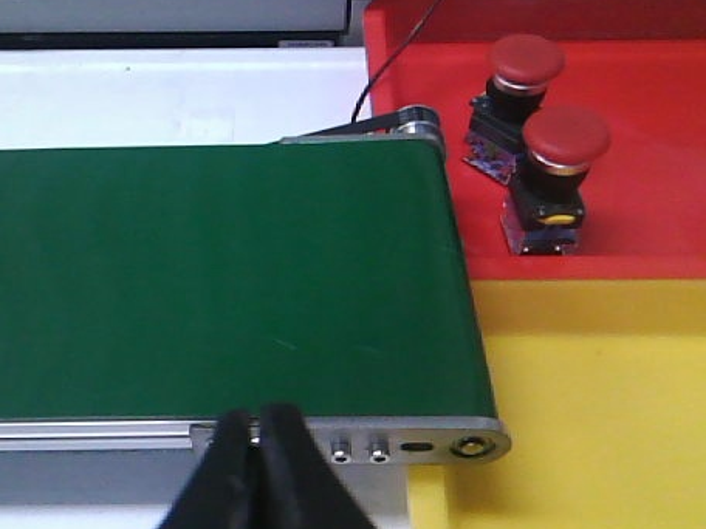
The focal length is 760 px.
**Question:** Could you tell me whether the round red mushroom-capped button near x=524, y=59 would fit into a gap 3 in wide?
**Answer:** yes

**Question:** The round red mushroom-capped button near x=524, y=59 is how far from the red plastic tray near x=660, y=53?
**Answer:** 7.2 in

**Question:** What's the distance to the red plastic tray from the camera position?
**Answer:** 20.3 in

